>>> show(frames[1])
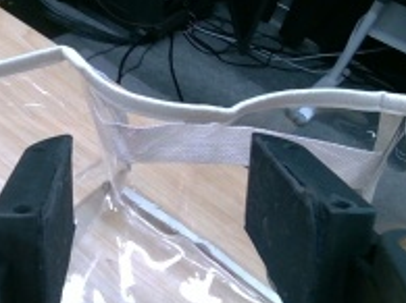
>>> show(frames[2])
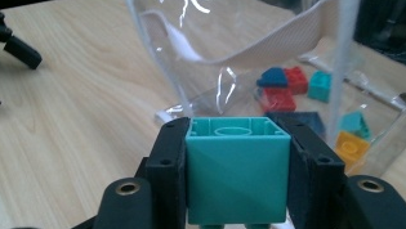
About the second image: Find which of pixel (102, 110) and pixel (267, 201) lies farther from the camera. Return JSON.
{"answer": "pixel (102, 110)"}

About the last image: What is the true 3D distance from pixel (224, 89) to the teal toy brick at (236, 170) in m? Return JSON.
{"answer_m": 0.257}

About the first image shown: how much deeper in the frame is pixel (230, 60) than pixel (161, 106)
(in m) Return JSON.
{"answer_m": 1.719}

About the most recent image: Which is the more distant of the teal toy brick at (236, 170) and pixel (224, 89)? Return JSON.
{"answer": "pixel (224, 89)"}

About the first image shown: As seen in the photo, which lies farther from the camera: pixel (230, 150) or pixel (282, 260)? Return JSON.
{"answer": "pixel (230, 150)"}

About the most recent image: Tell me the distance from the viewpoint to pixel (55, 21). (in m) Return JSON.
{"answer_m": 0.462}

